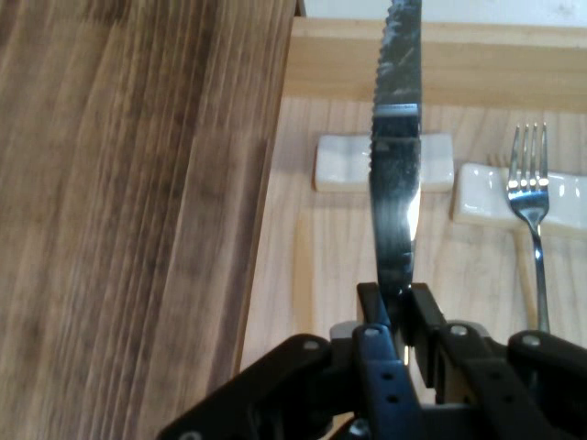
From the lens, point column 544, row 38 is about 36.7 cm away.
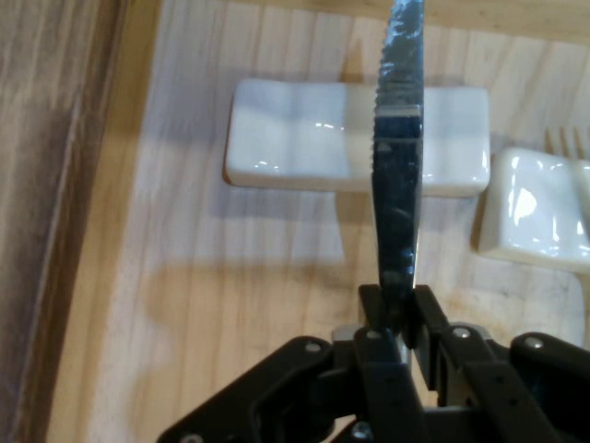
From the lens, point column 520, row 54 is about 24.6 cm away.
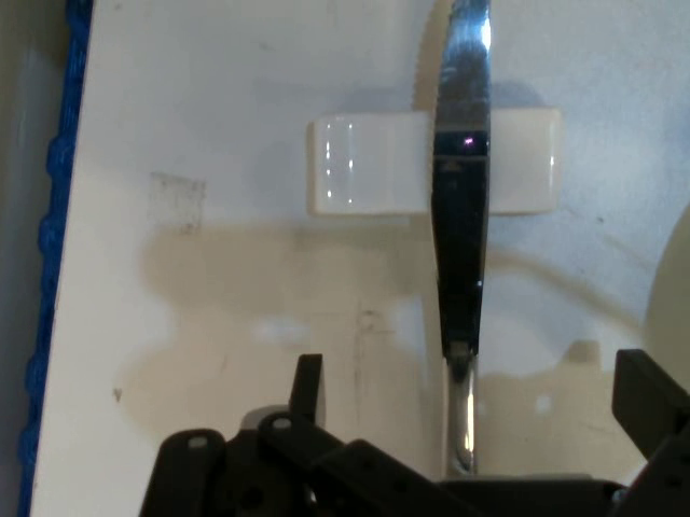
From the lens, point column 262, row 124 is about 21.5 cm away.
